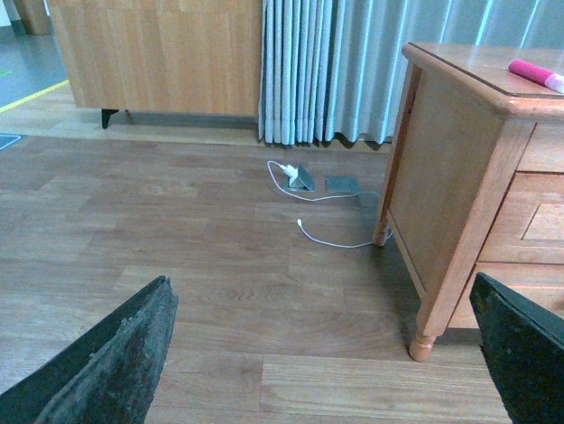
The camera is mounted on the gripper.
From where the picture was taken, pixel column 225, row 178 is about 135.2 cm away.
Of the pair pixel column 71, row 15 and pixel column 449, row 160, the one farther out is pixel column 71, row 15.
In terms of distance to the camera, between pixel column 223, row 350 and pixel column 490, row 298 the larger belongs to pixel column 223, row 350.
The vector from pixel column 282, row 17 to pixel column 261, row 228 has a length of 80.2 cm.
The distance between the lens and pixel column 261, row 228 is 108.2 cm.
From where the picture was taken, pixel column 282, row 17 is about 132.7 cm away.
